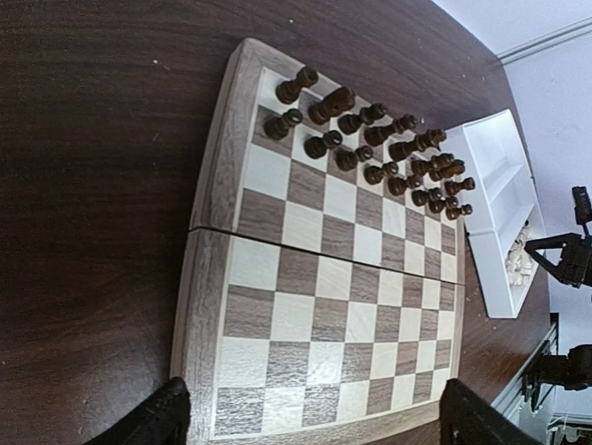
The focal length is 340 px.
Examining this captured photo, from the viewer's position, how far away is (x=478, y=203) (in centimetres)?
37.3

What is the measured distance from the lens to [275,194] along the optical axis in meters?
0.211

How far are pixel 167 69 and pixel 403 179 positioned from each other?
0.204 metres

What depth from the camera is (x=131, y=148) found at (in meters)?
0.186

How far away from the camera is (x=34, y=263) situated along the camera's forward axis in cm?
14.4

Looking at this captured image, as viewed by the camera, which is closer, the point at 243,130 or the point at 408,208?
the point at 243,130

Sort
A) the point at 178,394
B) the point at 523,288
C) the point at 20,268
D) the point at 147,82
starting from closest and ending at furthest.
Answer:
the point at 178,394
the point at 20,268
the point at 147,82
the point at 523,288

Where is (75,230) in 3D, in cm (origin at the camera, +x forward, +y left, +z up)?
(16.1, 12.4, -0.4)

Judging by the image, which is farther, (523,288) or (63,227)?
(523,288)

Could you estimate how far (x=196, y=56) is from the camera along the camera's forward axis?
219 millimetres

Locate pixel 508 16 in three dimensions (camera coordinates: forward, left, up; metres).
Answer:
(0.558, -0.476, 0.472)

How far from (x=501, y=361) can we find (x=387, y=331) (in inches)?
13.39

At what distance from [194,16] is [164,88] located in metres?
0.073

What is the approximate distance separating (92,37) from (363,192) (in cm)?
23.1

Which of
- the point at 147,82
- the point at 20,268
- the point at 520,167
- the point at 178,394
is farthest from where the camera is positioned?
the point at 520,167

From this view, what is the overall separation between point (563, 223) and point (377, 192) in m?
0.720

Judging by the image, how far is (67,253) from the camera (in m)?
0.157

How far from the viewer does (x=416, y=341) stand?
0.271 m

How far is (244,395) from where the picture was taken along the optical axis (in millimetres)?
177

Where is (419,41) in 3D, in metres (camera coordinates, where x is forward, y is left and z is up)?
(0.424, -0.180, 0.268)

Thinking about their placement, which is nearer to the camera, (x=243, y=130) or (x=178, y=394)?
(x=178, y=394)

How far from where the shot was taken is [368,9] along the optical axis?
36.1 cm

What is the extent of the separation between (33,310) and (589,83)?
3.428ft
